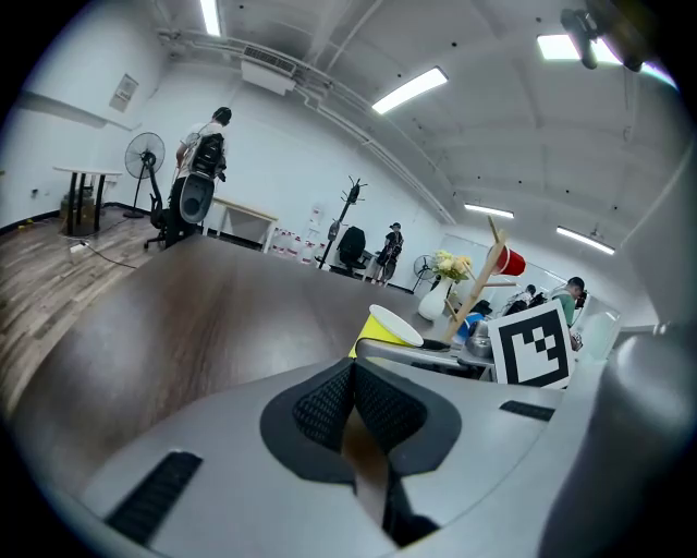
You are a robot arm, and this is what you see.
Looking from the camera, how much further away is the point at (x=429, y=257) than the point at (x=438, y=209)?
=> 0.68 meters
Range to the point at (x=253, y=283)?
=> 0.34 meters
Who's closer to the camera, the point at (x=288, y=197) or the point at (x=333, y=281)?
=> the point at (x=333, y=281)
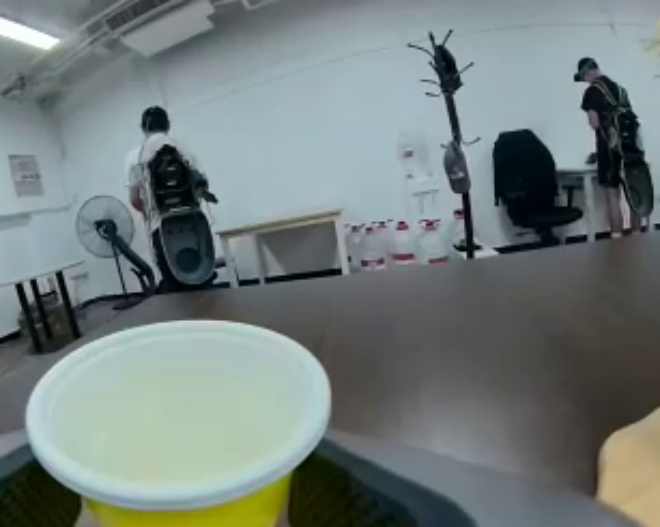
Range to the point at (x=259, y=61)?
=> 2.95 meters
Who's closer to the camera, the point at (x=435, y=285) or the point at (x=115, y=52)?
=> the point at (x=435, y=285)
